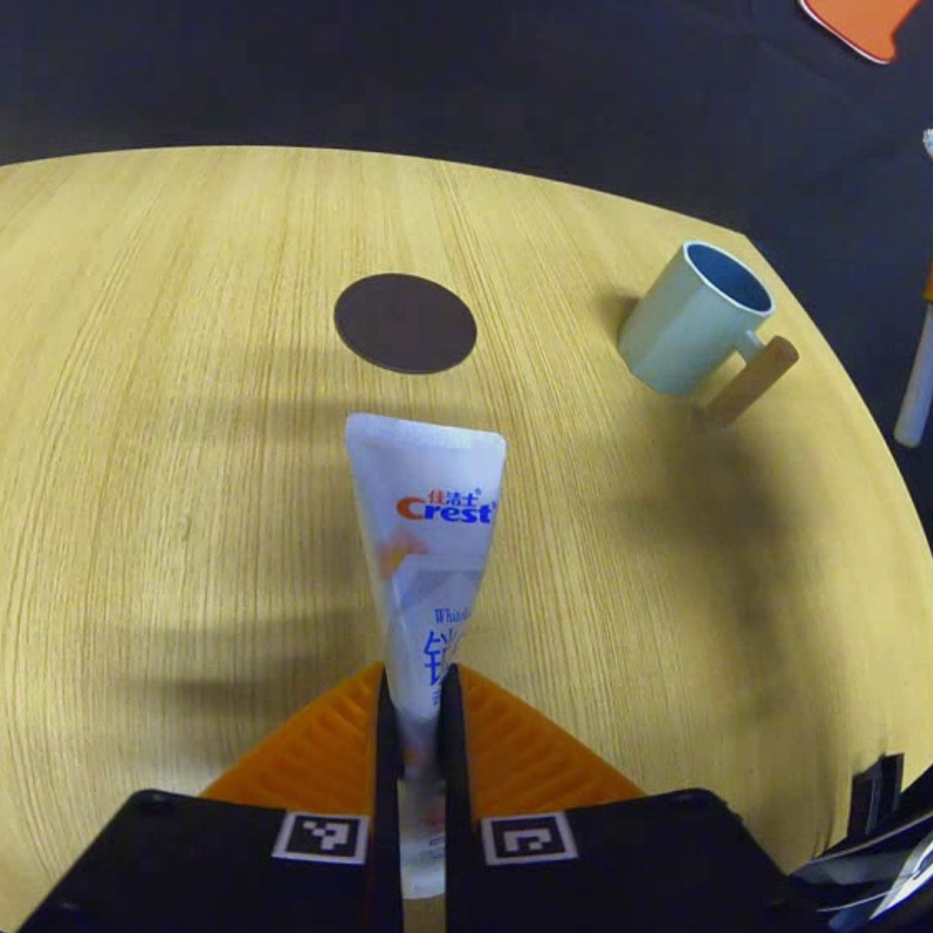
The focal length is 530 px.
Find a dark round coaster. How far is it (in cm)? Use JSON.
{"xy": [407, 325], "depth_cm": 39.3}
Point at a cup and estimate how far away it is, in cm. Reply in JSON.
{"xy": [693, 321], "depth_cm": 34.6}
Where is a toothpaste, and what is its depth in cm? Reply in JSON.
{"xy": [429, 465], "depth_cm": 14.1}
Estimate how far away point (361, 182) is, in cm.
53.7
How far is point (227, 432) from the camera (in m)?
0.310
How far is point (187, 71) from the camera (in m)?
0.424
